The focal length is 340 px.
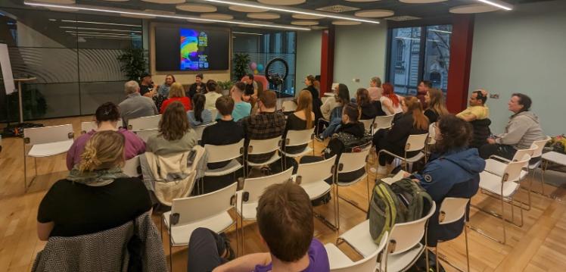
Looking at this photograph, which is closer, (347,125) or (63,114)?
(347,125)

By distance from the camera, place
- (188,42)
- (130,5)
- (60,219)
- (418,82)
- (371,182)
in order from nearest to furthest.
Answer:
(60,219), (371,182), (130,5), (418,82), (188,42)

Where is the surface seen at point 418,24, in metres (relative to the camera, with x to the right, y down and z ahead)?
(3.49, -2.86, 8.77)

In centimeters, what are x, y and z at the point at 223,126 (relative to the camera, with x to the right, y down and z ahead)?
(-66, -11, 381)

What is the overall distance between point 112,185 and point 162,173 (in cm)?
133

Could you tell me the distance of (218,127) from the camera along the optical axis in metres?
3.79

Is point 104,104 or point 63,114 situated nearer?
point 104,104

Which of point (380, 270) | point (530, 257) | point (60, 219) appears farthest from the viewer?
point (530, 257)

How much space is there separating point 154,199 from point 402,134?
317cm

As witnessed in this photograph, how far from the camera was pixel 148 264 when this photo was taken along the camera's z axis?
6.11ft

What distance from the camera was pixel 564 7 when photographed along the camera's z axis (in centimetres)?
620

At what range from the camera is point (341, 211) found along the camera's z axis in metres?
3.99

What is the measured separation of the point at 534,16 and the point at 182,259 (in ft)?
24.9

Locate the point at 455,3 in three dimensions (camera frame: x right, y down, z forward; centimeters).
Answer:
(317, -244, 627)

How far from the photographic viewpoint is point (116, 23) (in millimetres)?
10000

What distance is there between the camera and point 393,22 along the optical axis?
30.5 ft

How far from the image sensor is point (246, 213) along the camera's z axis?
275cm

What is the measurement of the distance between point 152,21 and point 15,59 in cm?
365

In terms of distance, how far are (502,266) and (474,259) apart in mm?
224

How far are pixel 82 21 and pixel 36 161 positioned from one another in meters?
5.50

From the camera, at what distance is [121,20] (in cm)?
1006

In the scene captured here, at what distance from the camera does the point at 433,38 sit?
8867mm

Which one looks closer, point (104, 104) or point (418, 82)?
point (104, 104)
